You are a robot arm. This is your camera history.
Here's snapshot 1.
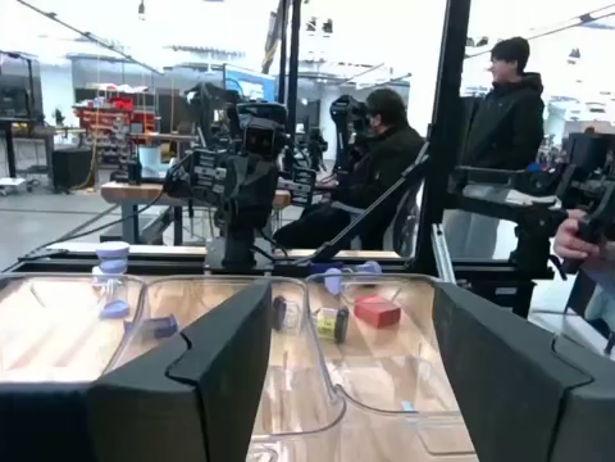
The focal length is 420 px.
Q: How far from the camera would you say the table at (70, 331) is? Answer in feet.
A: Maybe 1.8 feet.
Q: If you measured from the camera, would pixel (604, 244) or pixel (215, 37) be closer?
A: Pixel (604, 244) is the nearer one.
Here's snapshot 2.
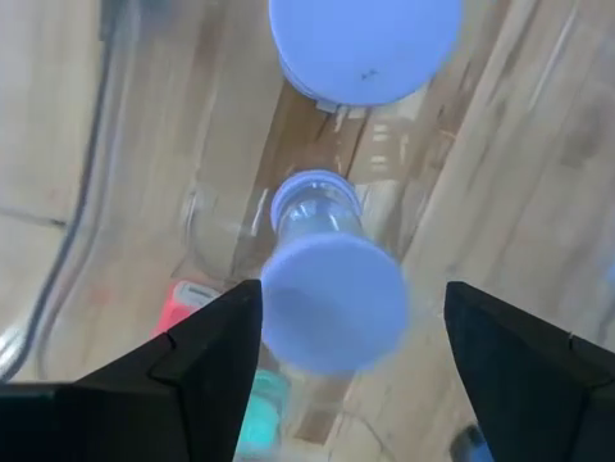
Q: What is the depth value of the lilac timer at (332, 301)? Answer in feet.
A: 0.4 feet.
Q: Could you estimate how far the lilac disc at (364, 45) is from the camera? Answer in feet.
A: Depth: 0.3 feet.
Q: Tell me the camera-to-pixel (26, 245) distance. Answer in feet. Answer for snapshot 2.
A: I'd say 0.7 feet.
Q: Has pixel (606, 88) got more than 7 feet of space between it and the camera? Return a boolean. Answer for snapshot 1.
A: True
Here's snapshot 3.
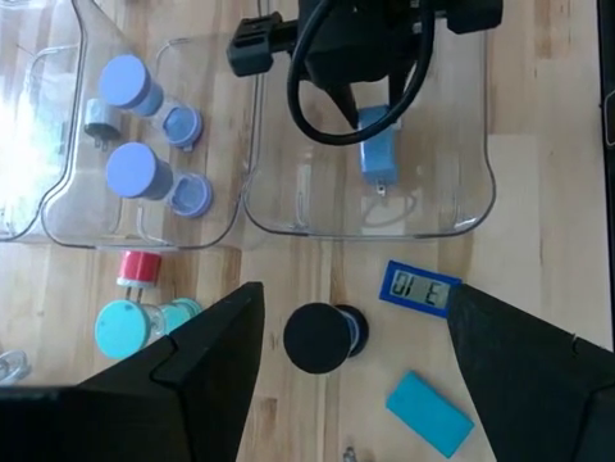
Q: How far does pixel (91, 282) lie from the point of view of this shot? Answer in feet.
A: Roughly 1.4 feet.
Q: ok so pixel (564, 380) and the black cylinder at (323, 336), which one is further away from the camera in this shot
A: the black cylinder at (323, 336)
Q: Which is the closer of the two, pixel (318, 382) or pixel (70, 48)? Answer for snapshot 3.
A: Pixel (318, 382), I think.
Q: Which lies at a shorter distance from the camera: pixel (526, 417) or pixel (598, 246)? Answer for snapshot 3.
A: I'd say pixel (526, 417).
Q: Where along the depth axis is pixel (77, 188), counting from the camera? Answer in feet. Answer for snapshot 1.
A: Depth: 15.3 feet.
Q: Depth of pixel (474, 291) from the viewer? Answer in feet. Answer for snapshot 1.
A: 2.7 feet.
